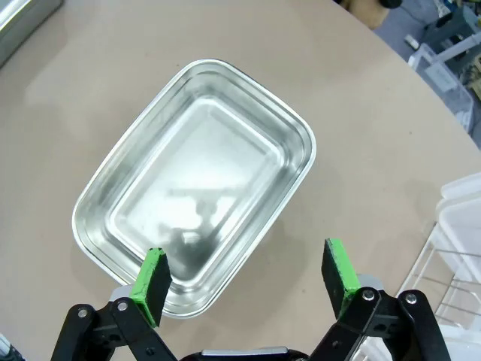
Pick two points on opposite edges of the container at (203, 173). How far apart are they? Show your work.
Real size ≈ 13.1 cm
Opposite edges: (123, 134), (261, 236)
Size in pixels = √((261 - 123)² + (236 - 134)²) = 172 px
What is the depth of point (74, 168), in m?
0.23
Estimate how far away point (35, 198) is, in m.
0.23
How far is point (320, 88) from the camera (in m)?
0.28
